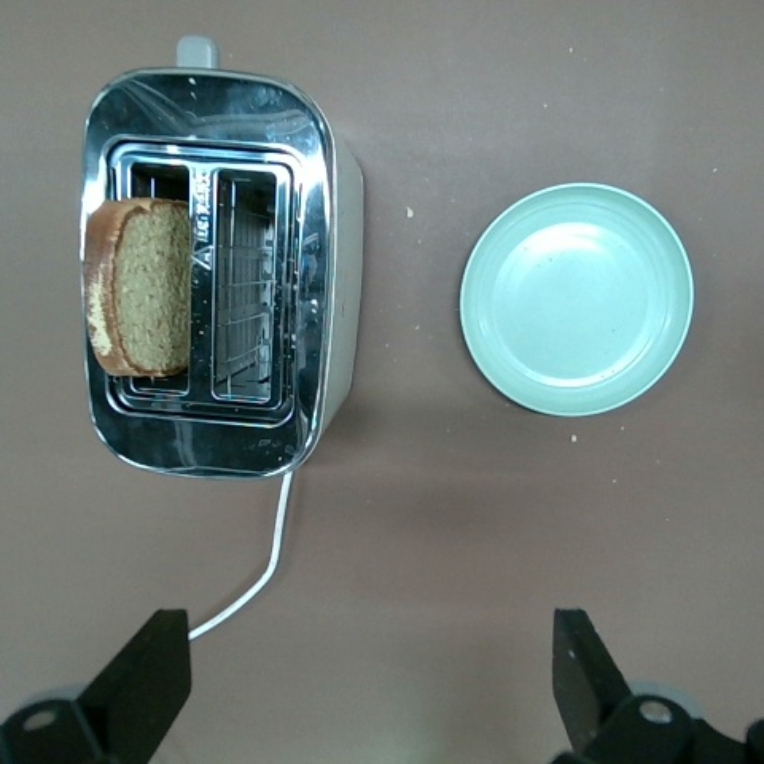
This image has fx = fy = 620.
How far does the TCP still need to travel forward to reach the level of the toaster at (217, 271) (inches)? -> Estimated 8.8 inches.
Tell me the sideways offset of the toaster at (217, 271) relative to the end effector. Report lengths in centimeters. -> 11.0 centimeters left.
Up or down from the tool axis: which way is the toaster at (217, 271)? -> Move the gripper up.
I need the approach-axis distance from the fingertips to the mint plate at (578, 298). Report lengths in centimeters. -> About 38.9 centimeters.
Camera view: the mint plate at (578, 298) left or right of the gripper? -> Right, I think.
